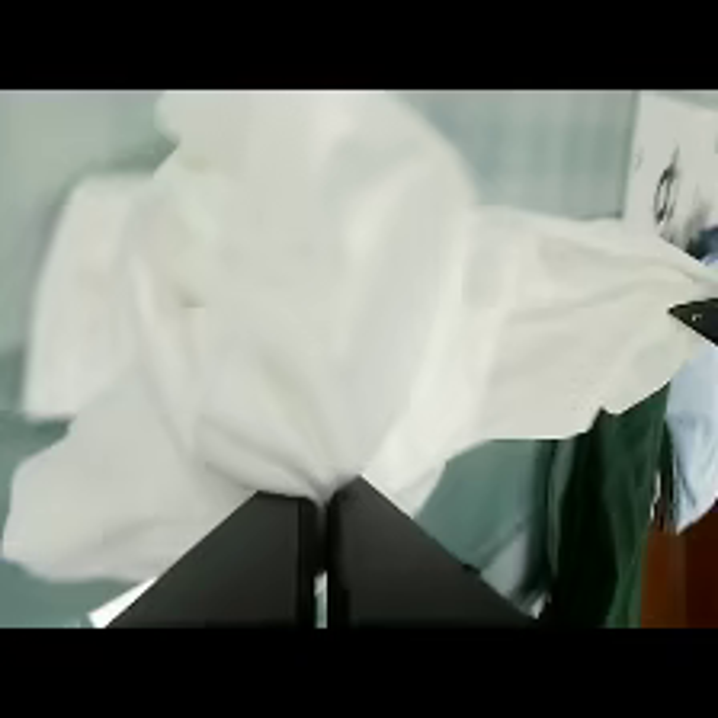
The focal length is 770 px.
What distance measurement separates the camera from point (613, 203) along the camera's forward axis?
691 mm

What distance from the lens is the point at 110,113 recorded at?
27.6 centimetres

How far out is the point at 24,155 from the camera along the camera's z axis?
25.3 cm

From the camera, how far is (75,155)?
10.53 inches

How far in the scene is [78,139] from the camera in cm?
26.8

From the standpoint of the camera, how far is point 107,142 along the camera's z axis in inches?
10.90
